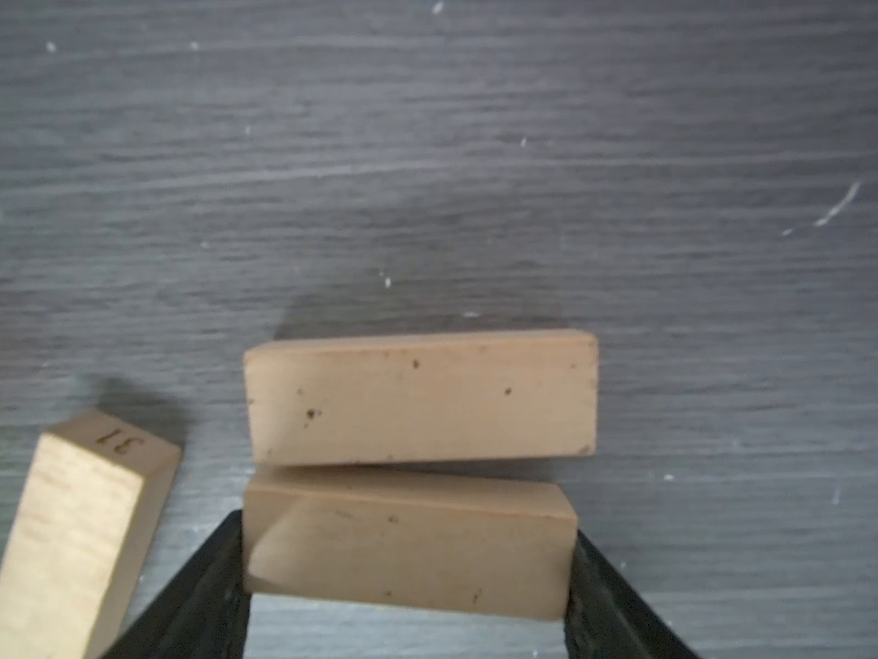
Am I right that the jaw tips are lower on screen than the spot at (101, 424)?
Yes.
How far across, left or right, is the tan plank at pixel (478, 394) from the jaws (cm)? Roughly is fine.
Right 1 cm.
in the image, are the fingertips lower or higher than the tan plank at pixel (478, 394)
Lower.
